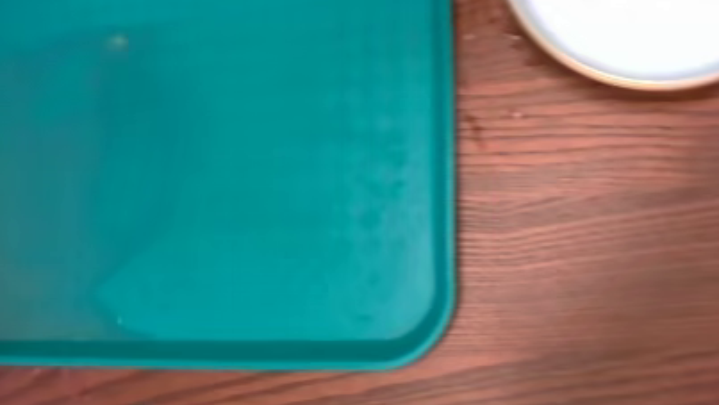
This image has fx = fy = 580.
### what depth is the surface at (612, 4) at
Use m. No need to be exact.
0.32 m

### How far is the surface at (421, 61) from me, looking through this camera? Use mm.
363 mm

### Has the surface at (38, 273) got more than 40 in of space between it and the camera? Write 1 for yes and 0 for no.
0

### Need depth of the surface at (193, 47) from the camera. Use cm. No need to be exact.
41 cm

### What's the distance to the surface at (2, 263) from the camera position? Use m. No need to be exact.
0.44 m

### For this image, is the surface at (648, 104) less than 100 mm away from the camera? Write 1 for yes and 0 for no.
0

